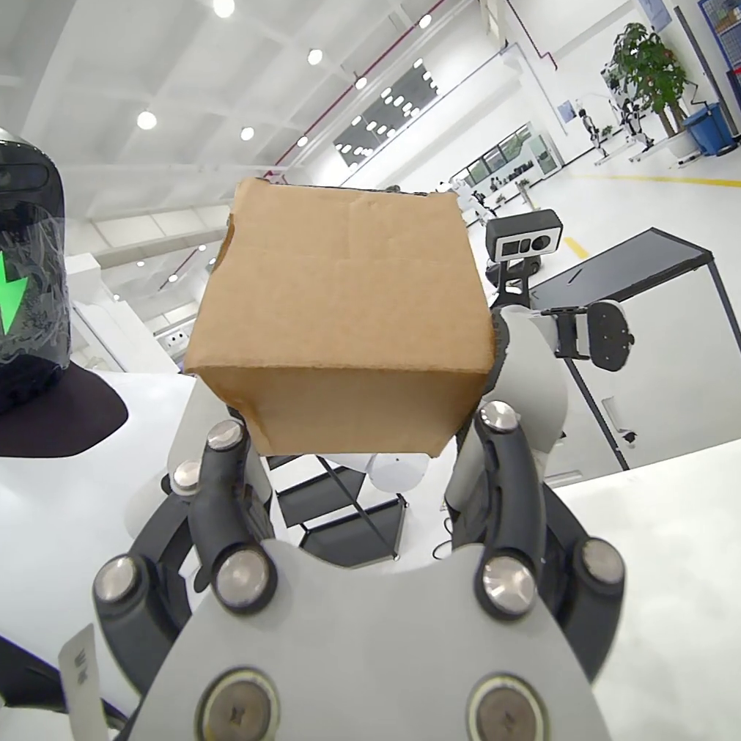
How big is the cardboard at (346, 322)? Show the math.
Actual span ≈ 7.9 cm
Edge pixels: (198, 312), (492, 333)
Span in pixels = √((492 − 198)² + (333 − 312)²) = 295 px
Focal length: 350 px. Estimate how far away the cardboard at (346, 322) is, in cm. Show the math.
Depth = focal length × actual span ÷ span in pixels = 350 × 7.9 ÷ 295 = 9.4 cm
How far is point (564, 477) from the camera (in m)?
1.07
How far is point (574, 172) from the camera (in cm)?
581.1
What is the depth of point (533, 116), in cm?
596.6
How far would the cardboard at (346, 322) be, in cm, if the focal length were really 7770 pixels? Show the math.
Depth = focal length × actual span ÷ span in pixels = 7770 × 7.9 ÷ 295 = 208.1 cm
